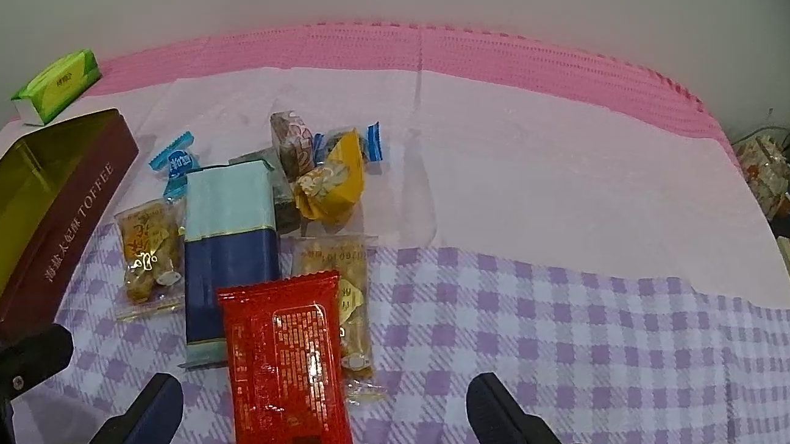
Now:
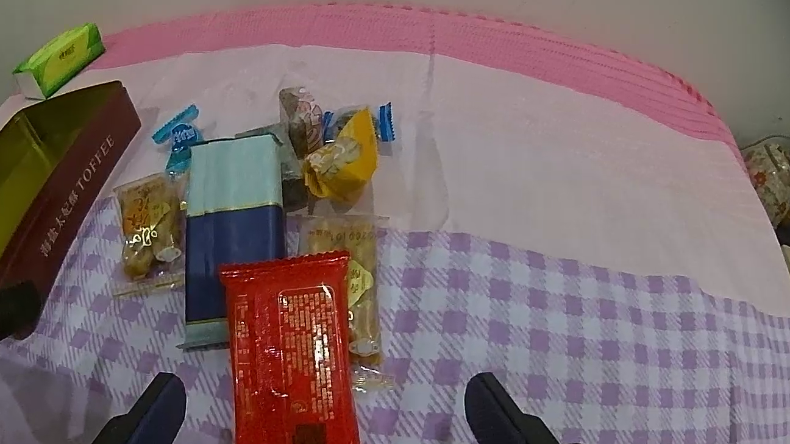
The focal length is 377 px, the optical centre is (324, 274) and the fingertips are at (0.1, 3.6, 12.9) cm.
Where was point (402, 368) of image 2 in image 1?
[394, 380]
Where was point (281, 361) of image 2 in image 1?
[277, 377]
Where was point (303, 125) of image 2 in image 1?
[294, 149]
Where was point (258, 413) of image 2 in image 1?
[257, 427]
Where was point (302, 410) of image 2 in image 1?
[298, 423]
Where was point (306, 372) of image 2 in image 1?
[300, 387]
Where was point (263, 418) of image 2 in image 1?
[261, 431]
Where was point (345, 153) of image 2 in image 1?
[334, 176]
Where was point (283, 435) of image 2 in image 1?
out of view
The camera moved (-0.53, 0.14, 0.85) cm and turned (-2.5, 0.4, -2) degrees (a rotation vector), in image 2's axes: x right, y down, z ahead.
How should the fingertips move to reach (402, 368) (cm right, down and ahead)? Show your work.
Same point in image 1: (394, 380)
Lens distortion: small
Without the rotation = (394, 380) rotated by (2.5, -0.4, 2) degrees = (387, 365)
Parallax in x = 387 - 402 = -15 px
Pixels from centre = 387 - 324 = 63 px
Depth = (focal length * move right - pixels from centre * move ahead) / parallax = (377 * (-0.53) - 63 * 0.85) / (-15) = (-199.81 - 53.55) / (-15) = -253.36 / (-15) = 16.9 cm
Right of the camera: about 3.6 cm
Down from the camera: about 4.4 cm
Offset = (right, down, depth) - fingertips = (3.6, 4.4, 16.9) - (0.1, 3.6, 12.9) = (3.5, 0.8, 4.0) cm
Between the fingers? no
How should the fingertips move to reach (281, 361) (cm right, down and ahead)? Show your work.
Same point in image 1: (277, 377)
Lens distortion: too large to triangulate
Estimated depth: about 14.1 cm
Right of the camera = (x - centre x) * depth / focal length = (281 - 324) * 14.1 / 377 = -1.6 cm
Down from the camera = (y - centre y) * depth / focal length = (361 - 274) * 14.1 / 377 = 3.3 cm
Offset = (right, down, depth) - fingertips = (-1.6, 3.3, 14.1) - (0.1, 3.6, 12.9) = (-1.7, -0.3, 1.2) cm
Between the fingers? maybe
